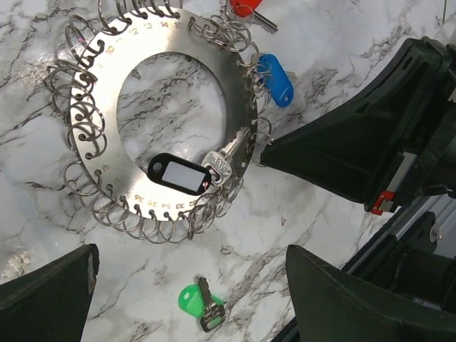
> Suppose the image is rotated 180 degrees. Which of the green-headed key near <199, 304> or the black tag near <181, 174> would end up nearer the top edge?
the green-headed key
> Reading the picture as a north-up map, is the green-headed key near <199, 304> further north than the black tag near <181, 174>?
no
